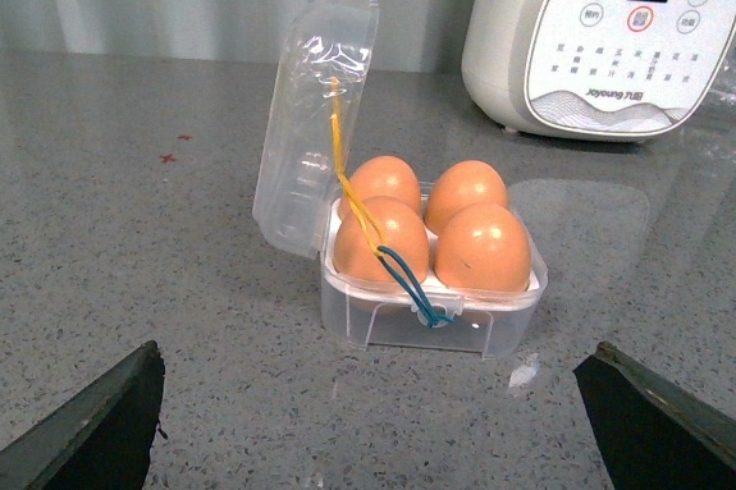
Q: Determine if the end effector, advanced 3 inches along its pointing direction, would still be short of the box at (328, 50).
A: yes
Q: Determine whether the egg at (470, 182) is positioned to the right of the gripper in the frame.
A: yes
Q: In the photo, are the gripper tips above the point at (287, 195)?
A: no
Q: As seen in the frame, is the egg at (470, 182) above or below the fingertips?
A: above
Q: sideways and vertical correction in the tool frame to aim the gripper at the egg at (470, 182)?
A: right: 2.5 inches, down: 1.1 inches
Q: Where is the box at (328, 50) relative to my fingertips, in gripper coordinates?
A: left: 0.3 inches, up: 1.7 inches, forward: 4.1 inches
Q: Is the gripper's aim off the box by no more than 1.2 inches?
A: no
